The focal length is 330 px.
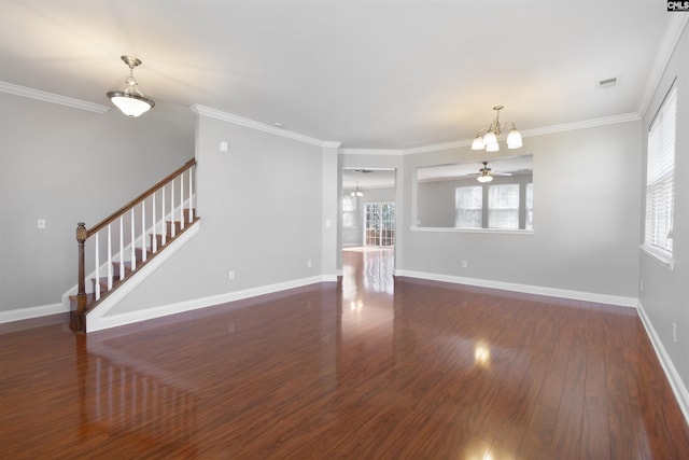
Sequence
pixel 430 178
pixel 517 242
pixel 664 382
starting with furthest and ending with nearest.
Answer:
pixel 430 178 → pixel 517 242 → pixel 664 382

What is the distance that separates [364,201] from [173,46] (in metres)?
11.4

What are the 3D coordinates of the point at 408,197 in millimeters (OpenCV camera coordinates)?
(1349, -680, 6855)

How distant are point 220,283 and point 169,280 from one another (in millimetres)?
713

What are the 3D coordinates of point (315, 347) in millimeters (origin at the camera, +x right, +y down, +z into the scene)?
(-267, 1099, 3047)

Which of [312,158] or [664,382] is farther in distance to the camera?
[312,158]

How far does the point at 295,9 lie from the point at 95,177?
12.7 ft

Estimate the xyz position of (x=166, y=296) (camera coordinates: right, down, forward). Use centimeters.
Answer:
(-221, 83, 404)

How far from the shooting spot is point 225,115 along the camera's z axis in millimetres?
4586

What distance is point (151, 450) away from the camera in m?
1.68

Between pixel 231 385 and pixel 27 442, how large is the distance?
3.53 ft

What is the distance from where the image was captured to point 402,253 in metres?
6.89

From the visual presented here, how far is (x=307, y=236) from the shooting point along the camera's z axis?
236 inches

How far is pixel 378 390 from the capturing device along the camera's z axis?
2275mm

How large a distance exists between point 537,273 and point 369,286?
9.06 ft

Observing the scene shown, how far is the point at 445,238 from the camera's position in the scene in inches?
250

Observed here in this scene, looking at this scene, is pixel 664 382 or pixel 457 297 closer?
pixel 664 382

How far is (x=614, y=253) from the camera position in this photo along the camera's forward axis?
4.61m

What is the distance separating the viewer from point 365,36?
2.63m

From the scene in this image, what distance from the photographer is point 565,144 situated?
498 centimetres

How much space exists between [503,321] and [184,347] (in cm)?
348

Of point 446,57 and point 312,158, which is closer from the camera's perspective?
point 446,57

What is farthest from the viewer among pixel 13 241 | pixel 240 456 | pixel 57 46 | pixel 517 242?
pixel 517 242
